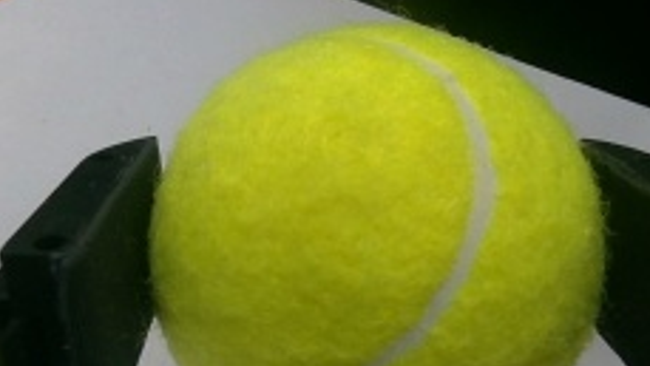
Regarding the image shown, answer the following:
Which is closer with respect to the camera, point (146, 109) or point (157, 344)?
point (157, 344)

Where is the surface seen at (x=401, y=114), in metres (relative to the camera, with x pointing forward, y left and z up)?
(0.078, -0.010, 0.008)

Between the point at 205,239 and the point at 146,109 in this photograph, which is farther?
the point at 146,109

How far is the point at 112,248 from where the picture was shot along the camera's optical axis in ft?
0.27

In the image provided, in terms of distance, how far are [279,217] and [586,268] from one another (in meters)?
0.04

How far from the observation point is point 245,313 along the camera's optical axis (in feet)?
0.26

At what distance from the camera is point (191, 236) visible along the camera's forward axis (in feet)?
0.28

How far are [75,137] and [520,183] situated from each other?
26.3 centimetres

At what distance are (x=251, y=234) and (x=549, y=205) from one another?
3.9 cm

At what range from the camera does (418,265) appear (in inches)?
2.89

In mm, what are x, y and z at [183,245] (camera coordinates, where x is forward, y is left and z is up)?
(85, 20, -9)

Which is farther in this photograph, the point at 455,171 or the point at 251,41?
the point at 251,41

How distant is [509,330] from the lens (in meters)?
0.08

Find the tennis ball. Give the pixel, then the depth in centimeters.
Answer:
(378, 248), 7.4 centimeters

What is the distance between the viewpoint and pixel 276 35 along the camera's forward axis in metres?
0.38

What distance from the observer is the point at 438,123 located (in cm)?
7.9

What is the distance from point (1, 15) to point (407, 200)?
0.36 meters

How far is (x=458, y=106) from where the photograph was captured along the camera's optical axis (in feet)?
0.27
